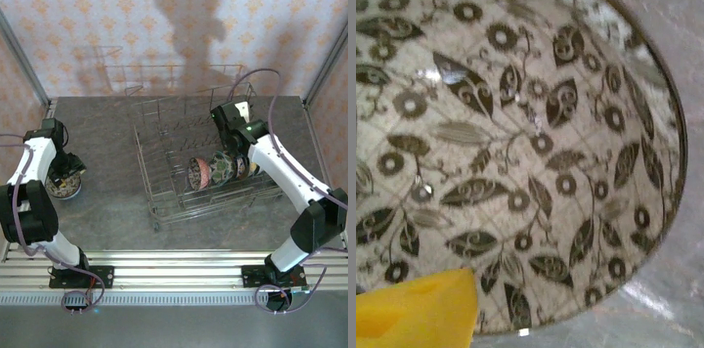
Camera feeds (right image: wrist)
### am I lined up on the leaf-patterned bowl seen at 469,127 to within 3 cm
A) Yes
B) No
B

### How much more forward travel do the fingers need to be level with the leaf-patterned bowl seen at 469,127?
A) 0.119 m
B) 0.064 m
B

